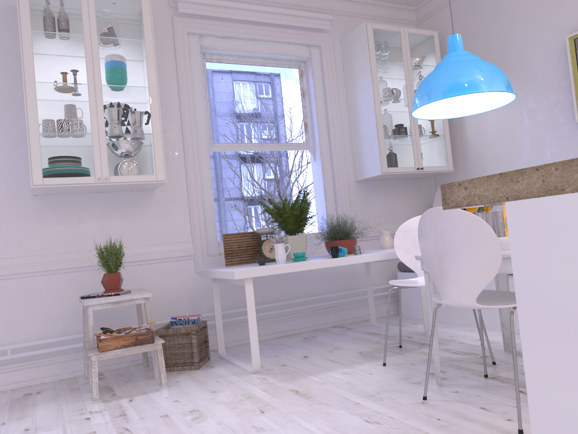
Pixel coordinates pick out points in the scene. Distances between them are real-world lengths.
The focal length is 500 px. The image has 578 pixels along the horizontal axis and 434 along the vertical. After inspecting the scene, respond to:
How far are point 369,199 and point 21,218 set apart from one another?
283 centimetres

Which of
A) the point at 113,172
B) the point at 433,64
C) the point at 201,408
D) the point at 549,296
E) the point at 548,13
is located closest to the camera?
the point at 549,296

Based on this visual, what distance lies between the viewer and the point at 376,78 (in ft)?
14.0

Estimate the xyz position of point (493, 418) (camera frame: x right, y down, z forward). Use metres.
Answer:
(0.80, 0.78, 1.95)

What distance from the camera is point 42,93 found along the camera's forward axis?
309 cm

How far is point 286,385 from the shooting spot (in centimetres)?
266

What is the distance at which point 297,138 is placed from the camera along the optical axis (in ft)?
14.7

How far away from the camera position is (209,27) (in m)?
4.04

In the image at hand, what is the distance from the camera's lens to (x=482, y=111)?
300 cm

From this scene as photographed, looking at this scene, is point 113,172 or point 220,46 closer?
point 113,172

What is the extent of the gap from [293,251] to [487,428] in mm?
1922

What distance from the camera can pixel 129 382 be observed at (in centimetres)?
304

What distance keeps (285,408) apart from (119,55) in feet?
8.09

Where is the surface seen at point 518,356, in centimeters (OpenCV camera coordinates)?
(127, 77, 277)

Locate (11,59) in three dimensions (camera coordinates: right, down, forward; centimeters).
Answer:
(-188, -106, 339)

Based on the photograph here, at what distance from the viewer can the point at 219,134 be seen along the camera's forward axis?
4166 millimetres

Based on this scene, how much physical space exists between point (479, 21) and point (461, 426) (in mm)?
3635

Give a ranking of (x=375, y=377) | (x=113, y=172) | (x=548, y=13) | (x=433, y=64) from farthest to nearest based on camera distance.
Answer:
(x=433, y=64) → (x=548, y=13) → (x=113, y=172) → (x=375, y=377)

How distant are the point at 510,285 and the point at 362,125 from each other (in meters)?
1.84

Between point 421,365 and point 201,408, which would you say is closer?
point 201,408

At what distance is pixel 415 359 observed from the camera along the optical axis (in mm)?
2939

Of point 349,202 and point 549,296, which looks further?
point 349,202

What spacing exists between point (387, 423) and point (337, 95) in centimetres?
316
